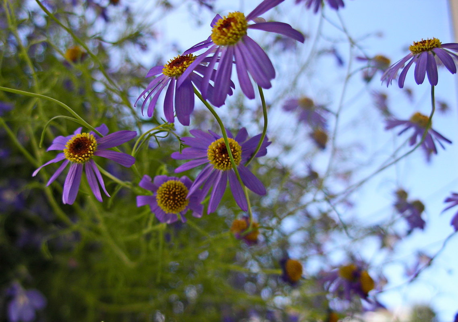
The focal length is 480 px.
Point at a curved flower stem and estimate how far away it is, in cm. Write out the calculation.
Location: (226, 145)
Edges: (194, 87), (252, 215)
Size in pixels = sqrt((252 - 194)**2 + (215 - 87)**2) = 141 px
Physical size ~ 3.0 cm
Depth = focal length * physical size / size in pixels = 480 * 3.0 / 141 = 10.2 cm
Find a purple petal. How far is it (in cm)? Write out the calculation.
Location: (279, 29)
Edges: (250, 25), (303, 36)
Size in pixels = sqrt((303 - 250)**2 + (36 - 25)**2) = 54 px
Physical size ~ 1.2 cm
Depth = focal length * physical size / size in pixels = 480 * 1.2 / 54 = 10.7 cm
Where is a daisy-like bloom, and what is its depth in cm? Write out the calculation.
Location: (84, 159)
Edges: (46, 184), (135, 131)
Size in pixels = sqrt((135 - 46)**2 + (184 - 131)**2) = 104 px
Physical size ~ 2.7 cm
Depth = focal length * physical size / size in pixels = 480 * 2.7 / 104 = 12.5 cm
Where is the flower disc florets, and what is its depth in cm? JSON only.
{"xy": [229, 29], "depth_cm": 11.2}
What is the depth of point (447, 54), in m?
0.129
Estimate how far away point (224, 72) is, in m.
0.106
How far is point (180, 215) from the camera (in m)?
0.135
